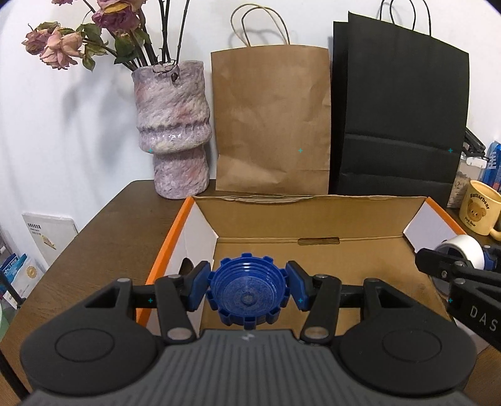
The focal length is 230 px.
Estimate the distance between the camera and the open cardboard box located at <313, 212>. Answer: 286 mm
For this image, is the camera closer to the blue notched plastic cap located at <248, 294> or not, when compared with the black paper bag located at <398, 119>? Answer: Yes
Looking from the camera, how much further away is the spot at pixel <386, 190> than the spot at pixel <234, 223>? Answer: 59 mm
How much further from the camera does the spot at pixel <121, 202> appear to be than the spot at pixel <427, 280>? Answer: 194 mm
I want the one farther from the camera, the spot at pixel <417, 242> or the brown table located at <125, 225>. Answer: The brown table located at <125, 225>
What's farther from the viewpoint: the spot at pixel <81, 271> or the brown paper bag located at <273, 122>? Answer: The brown paper bag located at <273, 122>
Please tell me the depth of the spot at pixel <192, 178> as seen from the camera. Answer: 411 mm
